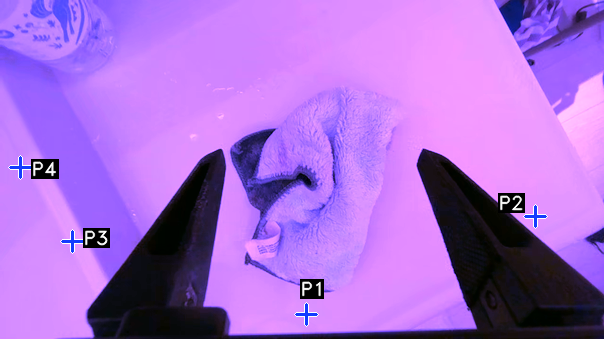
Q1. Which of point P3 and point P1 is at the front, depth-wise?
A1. point P3

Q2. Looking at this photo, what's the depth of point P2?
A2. 26.5cm

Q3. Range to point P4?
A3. 29.5cm

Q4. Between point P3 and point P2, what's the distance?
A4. 37.8cm

